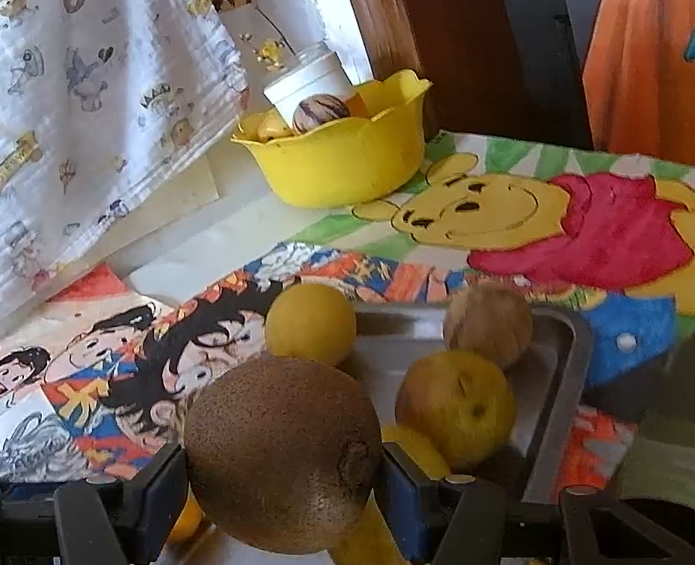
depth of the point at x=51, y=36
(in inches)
About 17.3 in
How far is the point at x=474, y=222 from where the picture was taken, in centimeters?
About 47.3 cm
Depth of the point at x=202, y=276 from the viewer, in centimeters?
About 52.5 cm
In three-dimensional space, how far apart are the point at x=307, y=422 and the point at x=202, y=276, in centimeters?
About 42.8 cm
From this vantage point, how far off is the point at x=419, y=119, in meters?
About 0.532 m
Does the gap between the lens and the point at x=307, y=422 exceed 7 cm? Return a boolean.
True
